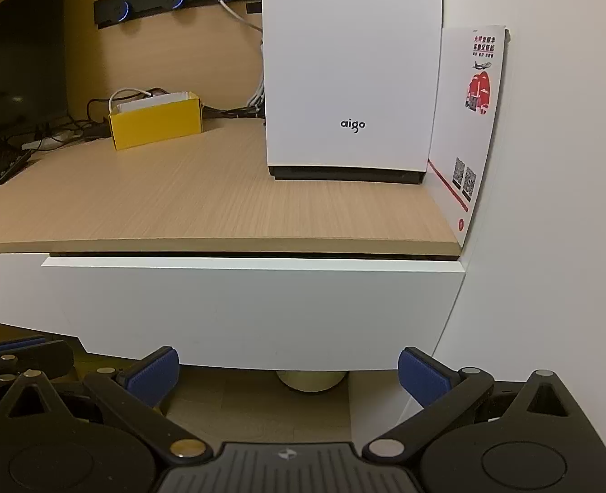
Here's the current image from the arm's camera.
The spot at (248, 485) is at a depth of 4 centimeters.
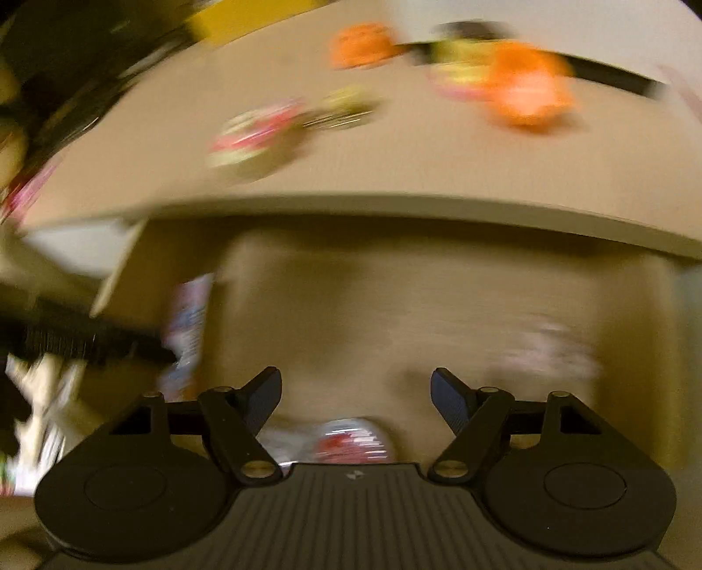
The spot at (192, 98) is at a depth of 27 centimeters.
